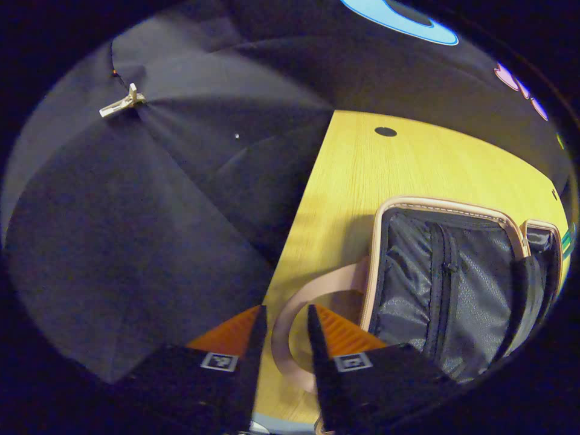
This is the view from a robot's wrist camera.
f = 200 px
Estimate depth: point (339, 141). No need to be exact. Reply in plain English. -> The distance from the camera to point (339, 141) is 16 inches.
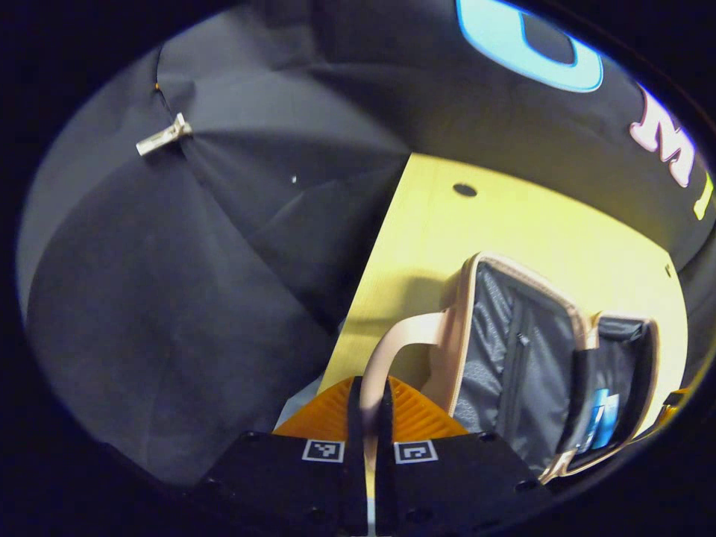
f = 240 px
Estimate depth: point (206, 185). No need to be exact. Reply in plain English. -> The distance from the camera to point (206, 185) is 14 inches.
